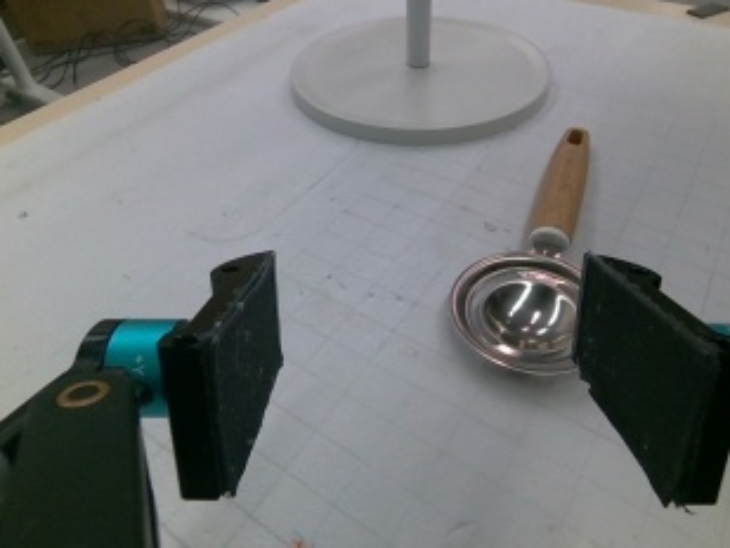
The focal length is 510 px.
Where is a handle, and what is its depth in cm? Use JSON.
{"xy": [563, 180], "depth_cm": 28.9}
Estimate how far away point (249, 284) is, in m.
0.089
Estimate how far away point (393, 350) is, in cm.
23.4
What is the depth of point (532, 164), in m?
0.333
